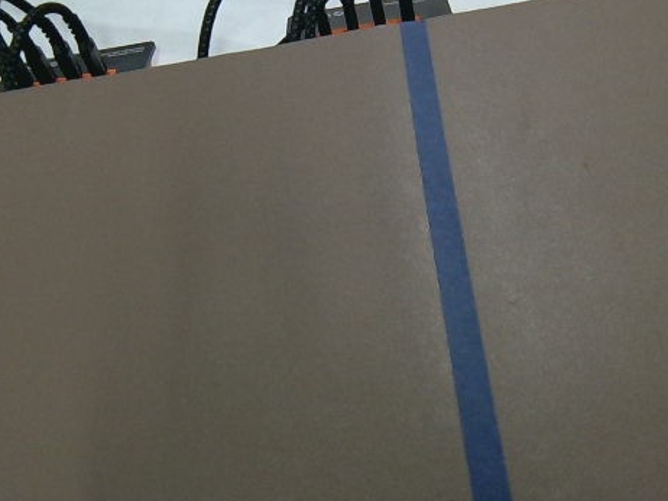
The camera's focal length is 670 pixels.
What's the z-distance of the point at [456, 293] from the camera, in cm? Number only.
20.8

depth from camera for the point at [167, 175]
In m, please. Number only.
0.247

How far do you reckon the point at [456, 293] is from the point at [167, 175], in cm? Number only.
11.5

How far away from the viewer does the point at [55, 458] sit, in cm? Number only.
20.3

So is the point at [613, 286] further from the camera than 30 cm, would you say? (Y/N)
N

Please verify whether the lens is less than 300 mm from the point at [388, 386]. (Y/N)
Y

